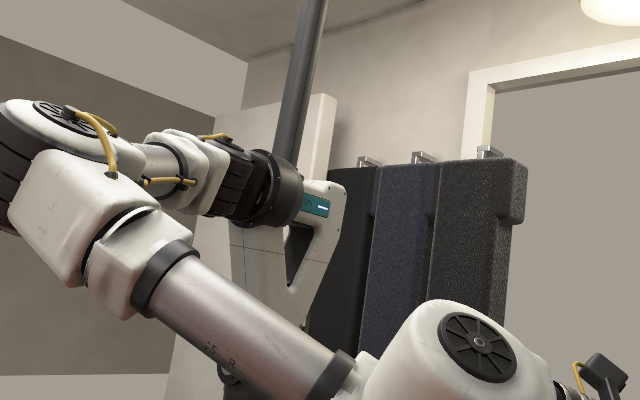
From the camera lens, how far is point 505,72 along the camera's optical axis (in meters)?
2.435

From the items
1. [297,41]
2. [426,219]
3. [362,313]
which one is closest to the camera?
[297,41]

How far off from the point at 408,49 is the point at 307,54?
2.084m

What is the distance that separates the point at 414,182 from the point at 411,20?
103.5 centimetres

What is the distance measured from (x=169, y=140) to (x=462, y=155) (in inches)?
79.31

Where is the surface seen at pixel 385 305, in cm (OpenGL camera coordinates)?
(30.6, -49.2, -250.0)

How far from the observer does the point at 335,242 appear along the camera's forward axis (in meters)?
1.033

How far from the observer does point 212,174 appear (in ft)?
2.366

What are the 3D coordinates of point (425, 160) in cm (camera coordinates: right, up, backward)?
(51.8, 19.4, -263.4)

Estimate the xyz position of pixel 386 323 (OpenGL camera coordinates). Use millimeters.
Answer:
(307, -570, -2475)

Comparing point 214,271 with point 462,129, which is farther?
point 462,129

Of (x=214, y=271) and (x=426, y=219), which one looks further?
(x=426, y=219)

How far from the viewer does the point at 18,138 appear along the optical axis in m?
0.401

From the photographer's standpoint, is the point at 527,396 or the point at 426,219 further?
the point at 426,219

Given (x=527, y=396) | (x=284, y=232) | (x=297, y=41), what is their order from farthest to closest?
1. (x=284, y=232)
2. (x=297, y=41)
3. (x=527, y=396)

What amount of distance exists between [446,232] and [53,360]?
12.618 feet

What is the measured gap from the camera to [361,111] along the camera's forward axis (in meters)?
3.122

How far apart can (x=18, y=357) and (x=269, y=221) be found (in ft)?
14.667

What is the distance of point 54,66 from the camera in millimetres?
4652

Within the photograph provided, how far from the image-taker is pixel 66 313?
4.698 metres

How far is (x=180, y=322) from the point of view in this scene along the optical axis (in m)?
0.360

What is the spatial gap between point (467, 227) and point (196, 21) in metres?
2.376

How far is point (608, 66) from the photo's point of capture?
2154 millimetres
